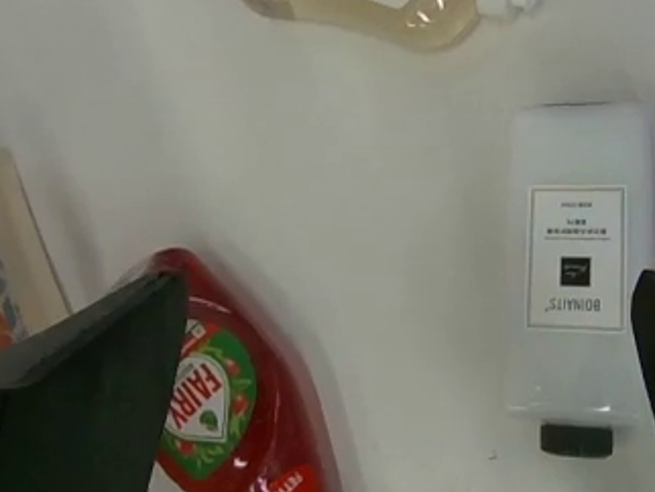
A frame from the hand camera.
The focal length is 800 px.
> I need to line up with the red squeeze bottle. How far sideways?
9.3 cm to the left
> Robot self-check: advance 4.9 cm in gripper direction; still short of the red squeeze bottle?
yes
